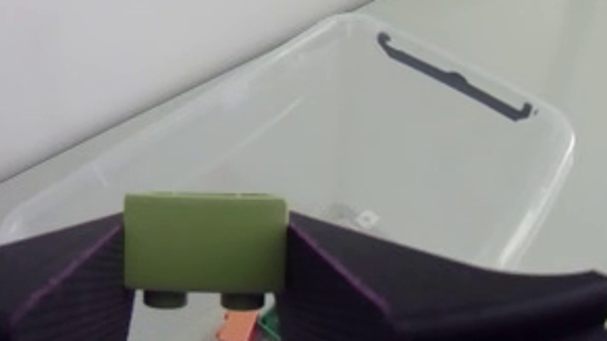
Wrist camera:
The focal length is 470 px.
Prompt: What's the depth to the spot at (404,55)? Tell me briefly.
Response: Roughly 31.6 centimeters from the viewpoint.

Prompt: is the olive-green duplo brick at (206,235) nearer to camera compared to the spot at (433,30)
Reply YES or NO.
Response: YES

Prompt: How far away from the viewer does the spot at (391,92) sit? Tell me briefly.
Response: Close to 33.5 centimeters.

Prompt: please estimate depth for the spot at (331,333)
Answer in a sentence.
Response: It's roughly 6.9 centimeters from the lens.

Prompt: What's the depth to the spot at (161,40)? Answer in a sentence.
Response: It's roughly 49.0 centimeters from the lens.

